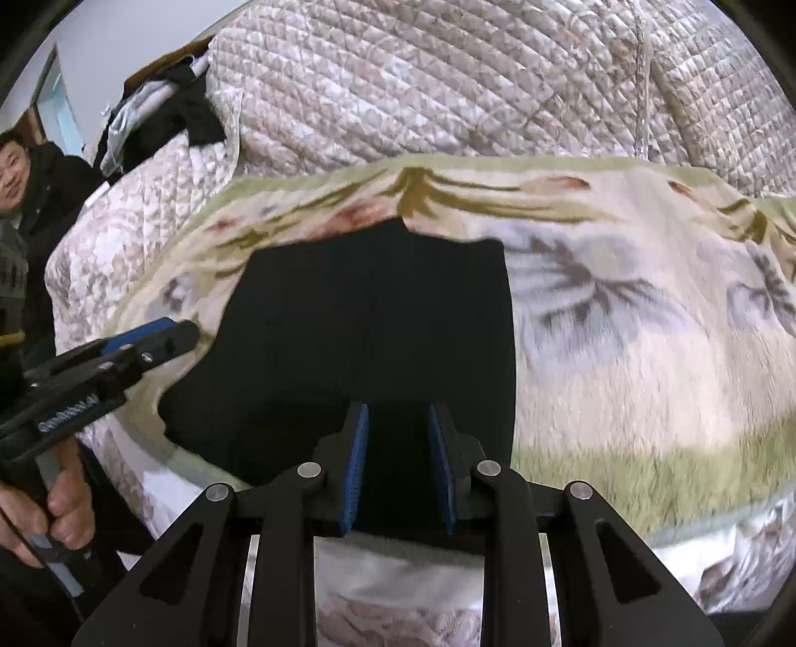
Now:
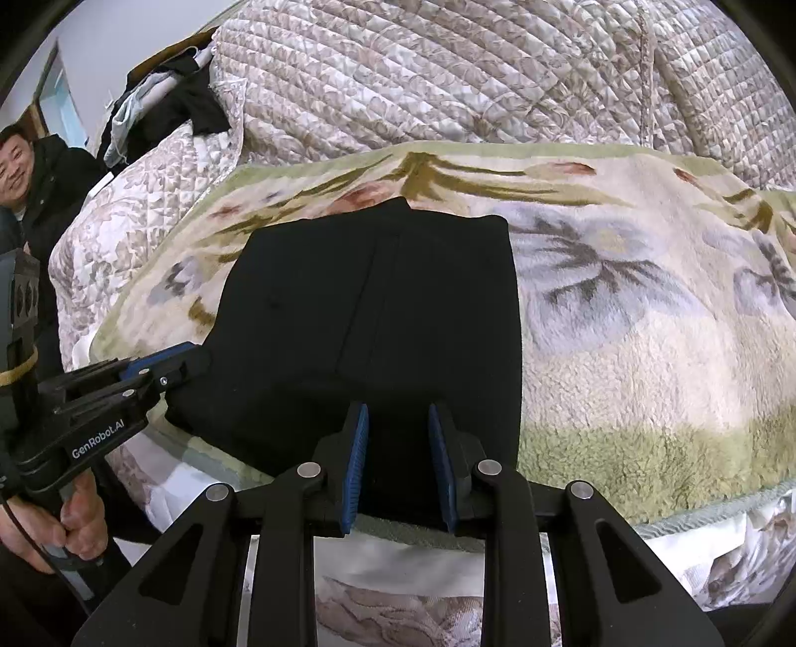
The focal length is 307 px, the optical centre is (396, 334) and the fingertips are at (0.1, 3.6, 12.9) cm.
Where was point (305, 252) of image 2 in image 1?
[300, 277]
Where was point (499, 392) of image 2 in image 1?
[492, 409]
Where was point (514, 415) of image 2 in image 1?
[507, 435]
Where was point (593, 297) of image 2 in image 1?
[587, 318]
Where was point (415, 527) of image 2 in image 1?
[413, 544]
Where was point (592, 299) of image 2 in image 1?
[586, 321]
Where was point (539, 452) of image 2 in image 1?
[532, 471]
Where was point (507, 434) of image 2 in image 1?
[501, 451]
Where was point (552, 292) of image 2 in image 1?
[546, 314]
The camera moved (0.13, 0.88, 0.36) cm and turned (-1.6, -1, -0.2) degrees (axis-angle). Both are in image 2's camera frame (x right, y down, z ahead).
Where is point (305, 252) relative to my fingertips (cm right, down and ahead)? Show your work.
In image 1: (300, 277)
Lens distortion: too large to triangulate
Depth ≈ 19.8 cm
Right of the camera ≈ -6.2 cm
Down from the camera ≈ -5.6 cm
From the fingertips = (right, down, depth) - fingertips = (-6.2, -5.6, 19.8) - (0.1, 3.6, 12.9) = (-6.3, -9.2, 6.9) cm
Between the fingers? no
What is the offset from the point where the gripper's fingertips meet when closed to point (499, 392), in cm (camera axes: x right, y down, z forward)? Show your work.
In image 1: (492, 409)
Lens distortion: too large to triangulate
Depth ≈ 12.3 cm
Right of the camera ≈ 4.3 cm
Down from the camera ≈ 2.5 cm
From the fingertips = (right, down, depth) - fingertips = (4.3, 2.5, 12.3) - (0.1, 3.6, 12.9) = (4.2, -1.1, -0.6) cm
Between the fingers? maybe
